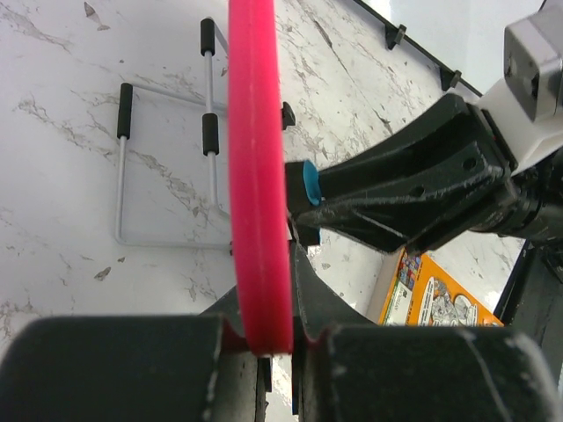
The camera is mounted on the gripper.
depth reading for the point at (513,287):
21.4 inches
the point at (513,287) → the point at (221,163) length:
19.7 inches
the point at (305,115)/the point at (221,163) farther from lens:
The point at (305,115)
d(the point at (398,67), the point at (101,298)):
22.3 inches
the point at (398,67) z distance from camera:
23.3 inches
